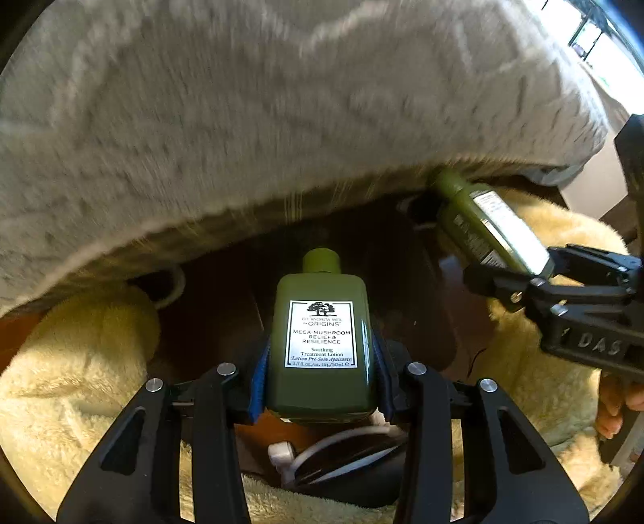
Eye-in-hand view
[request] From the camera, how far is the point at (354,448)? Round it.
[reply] 31 cm
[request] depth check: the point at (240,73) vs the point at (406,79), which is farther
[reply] the point at (406,79)
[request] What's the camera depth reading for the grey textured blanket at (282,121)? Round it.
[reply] 9 cm
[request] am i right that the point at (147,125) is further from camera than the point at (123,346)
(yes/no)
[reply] no
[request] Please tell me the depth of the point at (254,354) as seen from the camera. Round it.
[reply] 8 cm
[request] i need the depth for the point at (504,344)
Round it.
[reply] 23 cm
